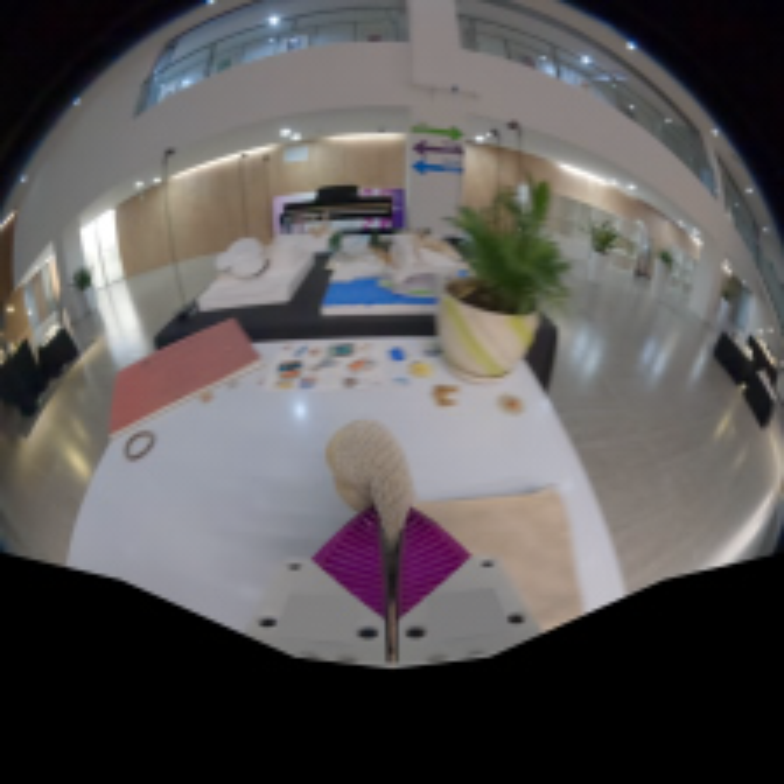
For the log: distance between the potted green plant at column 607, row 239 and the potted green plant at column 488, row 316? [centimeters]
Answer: 494.2
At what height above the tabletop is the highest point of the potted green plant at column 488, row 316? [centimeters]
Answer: 31.2
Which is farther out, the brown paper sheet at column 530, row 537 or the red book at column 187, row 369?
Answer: red book
